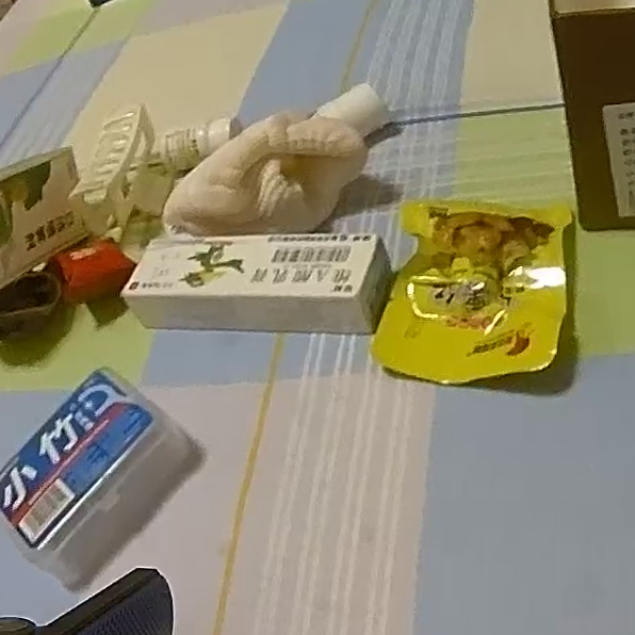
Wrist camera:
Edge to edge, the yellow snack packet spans 77 mm.
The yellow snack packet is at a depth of 340 mm.
